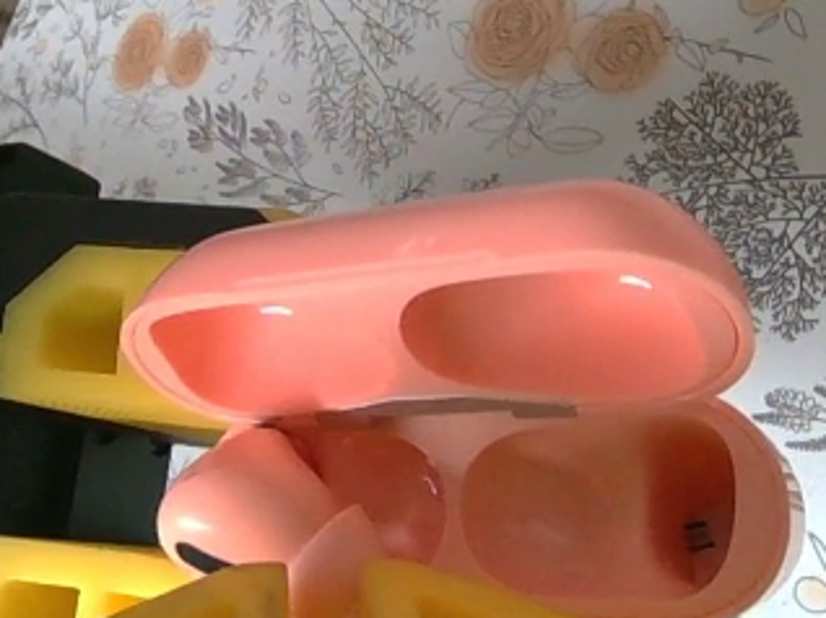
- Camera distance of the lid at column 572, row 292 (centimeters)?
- It's roughly 8.9 cm from the lens.
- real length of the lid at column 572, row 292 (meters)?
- Estimated 0.055 m.
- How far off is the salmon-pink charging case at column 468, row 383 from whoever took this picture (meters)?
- I'd say 0.096 m.
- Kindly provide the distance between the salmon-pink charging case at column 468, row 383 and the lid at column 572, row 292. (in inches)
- I get 0.5 in.
